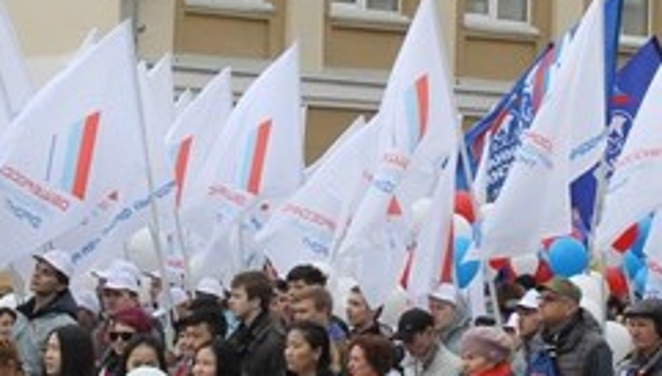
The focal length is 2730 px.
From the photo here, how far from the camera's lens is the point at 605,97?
1685cm

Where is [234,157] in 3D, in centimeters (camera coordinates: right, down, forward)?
(-65, -20, 1851)

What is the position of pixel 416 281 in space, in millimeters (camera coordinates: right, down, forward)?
(503, 553, 16168)

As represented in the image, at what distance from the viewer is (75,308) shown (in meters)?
15.3

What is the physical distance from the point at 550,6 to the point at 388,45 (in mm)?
2623

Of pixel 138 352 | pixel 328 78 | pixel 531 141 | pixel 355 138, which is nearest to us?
pixel 138 352

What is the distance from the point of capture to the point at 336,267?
17411 millimetres

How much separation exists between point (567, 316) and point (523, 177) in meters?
2.05

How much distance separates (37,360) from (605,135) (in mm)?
3854

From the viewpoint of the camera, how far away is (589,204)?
60.1 feet

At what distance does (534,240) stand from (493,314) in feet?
5.02

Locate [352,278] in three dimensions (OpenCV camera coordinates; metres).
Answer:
(0.14, 0.57, 17.18)

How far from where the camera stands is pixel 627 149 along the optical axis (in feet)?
50.7

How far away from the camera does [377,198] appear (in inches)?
665

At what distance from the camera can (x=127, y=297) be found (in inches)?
602

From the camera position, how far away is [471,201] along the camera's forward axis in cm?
1949

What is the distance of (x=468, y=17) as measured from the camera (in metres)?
33.0

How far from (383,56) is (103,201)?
15897 millimetres

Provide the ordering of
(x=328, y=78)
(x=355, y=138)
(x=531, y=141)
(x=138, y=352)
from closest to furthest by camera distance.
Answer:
(x=138, y=352), (x=531, y=141), (x=355, y=138), (x=328, y=78)

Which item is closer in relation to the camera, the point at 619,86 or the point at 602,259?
the point at 602,259

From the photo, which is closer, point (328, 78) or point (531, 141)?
point (531, 141)

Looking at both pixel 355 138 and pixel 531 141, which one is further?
pixel 355 138

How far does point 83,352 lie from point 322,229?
228 inches
